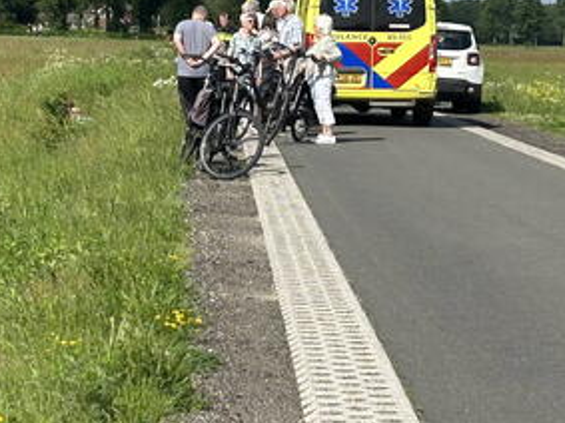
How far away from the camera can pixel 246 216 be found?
1225 centimetres

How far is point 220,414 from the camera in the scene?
5922 millimetres

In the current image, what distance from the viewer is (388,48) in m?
23.7

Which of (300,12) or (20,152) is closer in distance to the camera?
(20,152)

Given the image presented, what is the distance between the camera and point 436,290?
360 inches

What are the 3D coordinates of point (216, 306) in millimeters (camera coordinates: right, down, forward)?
(-364, 524, 8170)

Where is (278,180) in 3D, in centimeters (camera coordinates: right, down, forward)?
(-4, -32, 1536)

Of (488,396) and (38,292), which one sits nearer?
(488,396)

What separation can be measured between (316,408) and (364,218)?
6436 mm

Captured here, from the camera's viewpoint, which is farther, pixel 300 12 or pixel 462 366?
pixel 300 12

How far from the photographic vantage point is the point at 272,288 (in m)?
8.97

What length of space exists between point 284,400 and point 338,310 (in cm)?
207

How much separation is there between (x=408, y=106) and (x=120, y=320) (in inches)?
729

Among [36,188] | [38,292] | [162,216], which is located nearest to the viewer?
[38,292]

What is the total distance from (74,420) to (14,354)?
1345mm

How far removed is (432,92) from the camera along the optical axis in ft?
79.6

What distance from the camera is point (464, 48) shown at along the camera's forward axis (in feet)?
96.2

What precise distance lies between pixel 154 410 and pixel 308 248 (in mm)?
4945

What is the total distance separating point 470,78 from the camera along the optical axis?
29317 millimetres

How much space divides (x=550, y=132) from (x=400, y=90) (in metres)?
2.71

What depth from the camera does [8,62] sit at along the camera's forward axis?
50.0 metres

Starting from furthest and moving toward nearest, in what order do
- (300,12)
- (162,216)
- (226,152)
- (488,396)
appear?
(300,12)
(226,152)
(162,216)
(488,396)

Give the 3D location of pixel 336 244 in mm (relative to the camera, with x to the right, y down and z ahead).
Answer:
(393, 241, 10915)
